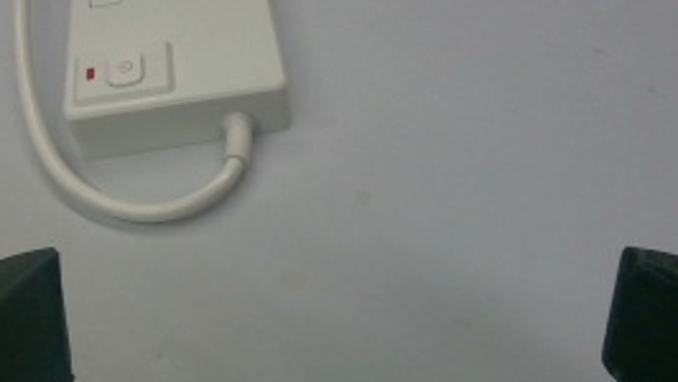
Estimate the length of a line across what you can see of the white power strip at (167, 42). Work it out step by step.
Real size ≈ 8.5 cm
Endpoints: (70, 42), (276, 42)
Apparent size = 276 - 70 = 206 px
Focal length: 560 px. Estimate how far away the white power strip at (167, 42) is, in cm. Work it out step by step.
Depth = focal length * real size / apparent size = 560 * 8.5 / 206 = 23.1 cm
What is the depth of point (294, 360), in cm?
17.8
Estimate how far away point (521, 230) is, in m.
0.199
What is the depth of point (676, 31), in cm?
24.7
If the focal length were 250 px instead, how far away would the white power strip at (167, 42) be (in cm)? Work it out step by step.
Depth = focal length * real size / apparent size = 250 * 8.5 / 206 = 10.3 cm
